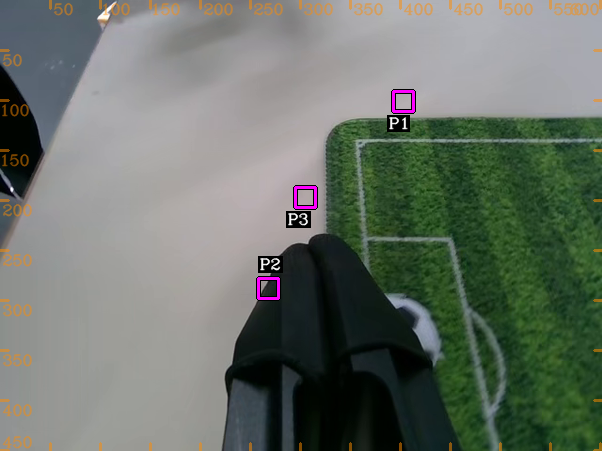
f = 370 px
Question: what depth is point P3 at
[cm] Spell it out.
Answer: Fourteen centimetres.

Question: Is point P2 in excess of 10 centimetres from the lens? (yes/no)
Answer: No.

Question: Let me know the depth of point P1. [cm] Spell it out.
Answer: Sixteen centimetres.

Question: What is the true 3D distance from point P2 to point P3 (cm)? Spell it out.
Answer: Seven centimetres.

